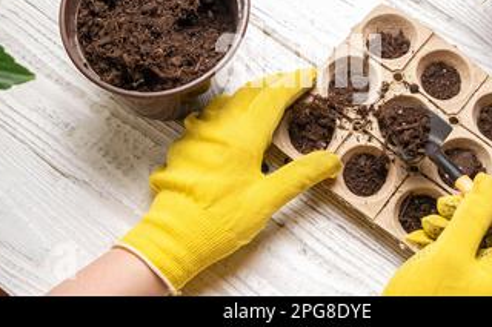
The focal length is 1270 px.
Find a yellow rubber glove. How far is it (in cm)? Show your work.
Pixel: (223, 181)
Opposite edges: (152, 267), (312, 71)
Apparent span = √((312 − 152)² + (267 − 71)²) = 253 px
Physical span ≈ 18.8 cm
Depth = focal length × physical span / apparent span = 1270 × 18.8 / 253 = 94.4 cm
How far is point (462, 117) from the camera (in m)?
0.969
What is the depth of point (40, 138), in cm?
99.1
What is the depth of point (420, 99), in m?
0.977
